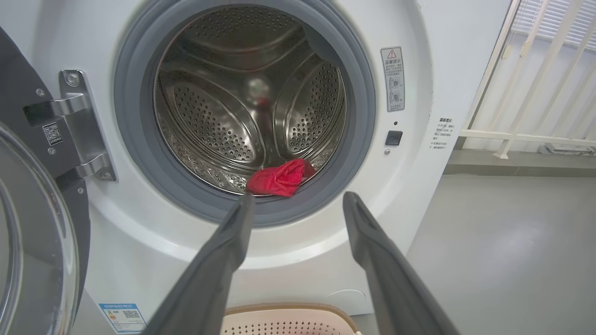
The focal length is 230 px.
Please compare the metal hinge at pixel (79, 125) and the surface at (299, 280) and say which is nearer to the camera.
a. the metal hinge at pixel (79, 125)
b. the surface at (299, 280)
a. the metal hinge at pixel (79, 125)
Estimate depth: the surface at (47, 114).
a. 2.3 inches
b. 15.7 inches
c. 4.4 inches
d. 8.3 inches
d. 8.3 inches
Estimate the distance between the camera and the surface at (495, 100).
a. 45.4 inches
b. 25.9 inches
a. 45.4 inches
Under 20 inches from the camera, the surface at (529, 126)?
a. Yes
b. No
b. No
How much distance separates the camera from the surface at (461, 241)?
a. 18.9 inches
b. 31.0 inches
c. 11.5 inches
b. 31.0 inches
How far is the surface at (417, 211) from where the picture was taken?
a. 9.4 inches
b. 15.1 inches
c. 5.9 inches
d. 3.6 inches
b. 15.1 inches
